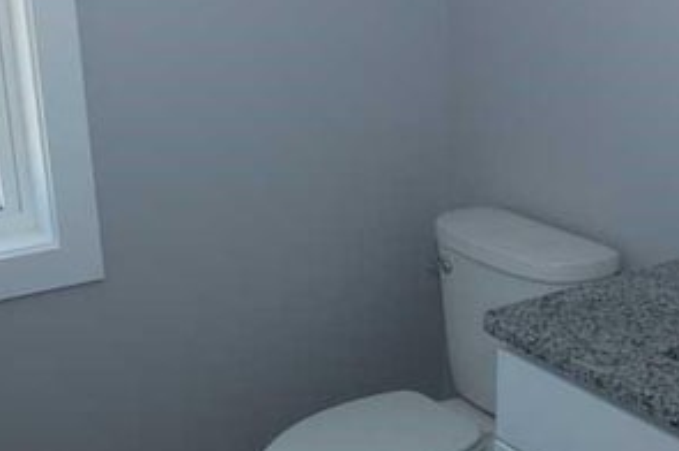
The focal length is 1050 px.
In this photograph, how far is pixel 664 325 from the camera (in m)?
1.59

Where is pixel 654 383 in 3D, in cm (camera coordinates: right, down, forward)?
(43, 21, 140)

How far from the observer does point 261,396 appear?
2519 mm

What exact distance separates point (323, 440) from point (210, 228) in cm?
54

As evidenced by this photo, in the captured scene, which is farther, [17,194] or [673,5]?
[17,194]

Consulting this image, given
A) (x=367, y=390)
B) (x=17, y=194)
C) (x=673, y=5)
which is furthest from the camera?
(x=367, y=390)

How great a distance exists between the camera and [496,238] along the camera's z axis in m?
2.18

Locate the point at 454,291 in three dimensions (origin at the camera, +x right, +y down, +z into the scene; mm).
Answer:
(253, 144, 2290)

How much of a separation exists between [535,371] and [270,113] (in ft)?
3.26

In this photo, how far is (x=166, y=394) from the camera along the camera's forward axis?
2403mm

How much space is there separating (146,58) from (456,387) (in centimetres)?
100

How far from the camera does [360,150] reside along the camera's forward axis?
8.14 feet

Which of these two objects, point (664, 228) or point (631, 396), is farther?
point (664, 228)

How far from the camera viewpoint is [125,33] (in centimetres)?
216

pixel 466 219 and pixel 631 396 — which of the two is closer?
pixel 631 396

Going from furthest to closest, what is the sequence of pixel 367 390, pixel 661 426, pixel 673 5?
1. pixel 367 390
2. pixel 673 5
3. pixel 661 426

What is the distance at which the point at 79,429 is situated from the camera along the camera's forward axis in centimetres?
232

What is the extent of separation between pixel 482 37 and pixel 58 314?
1.12 metres

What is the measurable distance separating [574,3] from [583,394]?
3.07ft

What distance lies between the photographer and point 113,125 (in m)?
2.19

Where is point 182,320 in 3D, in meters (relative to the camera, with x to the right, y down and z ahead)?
(-0.35, 0.21, 2.38)

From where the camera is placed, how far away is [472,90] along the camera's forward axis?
8.15ft

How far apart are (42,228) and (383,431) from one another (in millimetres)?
827
